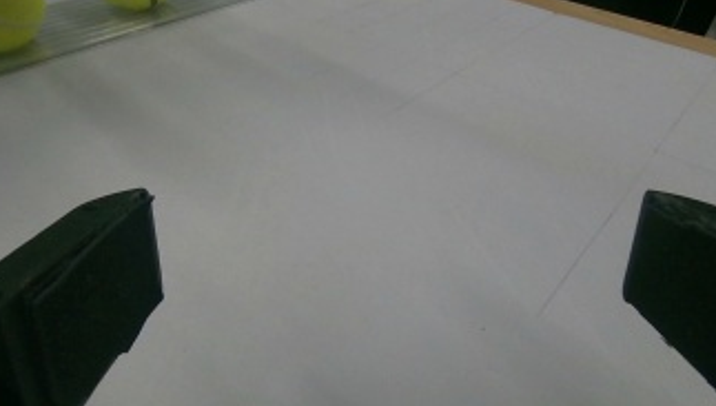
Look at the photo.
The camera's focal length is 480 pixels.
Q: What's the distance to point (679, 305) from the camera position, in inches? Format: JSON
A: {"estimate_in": 3.2}
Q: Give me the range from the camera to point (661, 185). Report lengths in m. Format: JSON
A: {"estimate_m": 0.223}
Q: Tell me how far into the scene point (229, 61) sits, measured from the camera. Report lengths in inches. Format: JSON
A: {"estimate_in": 11.8}
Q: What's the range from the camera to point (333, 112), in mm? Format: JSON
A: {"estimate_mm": 260}
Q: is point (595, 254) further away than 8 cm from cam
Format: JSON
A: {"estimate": true}
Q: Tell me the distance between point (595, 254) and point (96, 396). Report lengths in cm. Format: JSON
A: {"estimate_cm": 17.9}
